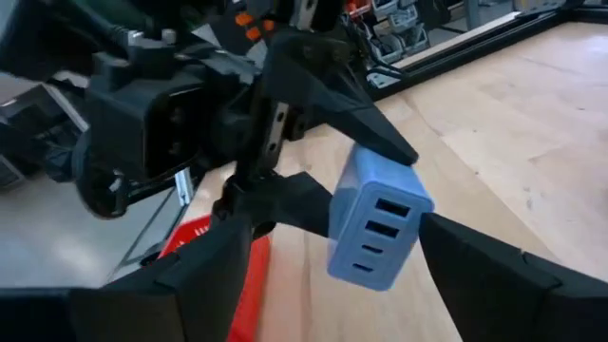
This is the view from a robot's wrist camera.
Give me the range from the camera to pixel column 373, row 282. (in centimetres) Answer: Approximately 12.0 centimeters.
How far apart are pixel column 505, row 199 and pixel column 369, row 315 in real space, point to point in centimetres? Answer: The distance is about 15.9 centimeters.
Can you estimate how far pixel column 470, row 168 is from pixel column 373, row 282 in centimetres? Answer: About 25.4 centimeters, straight-line.
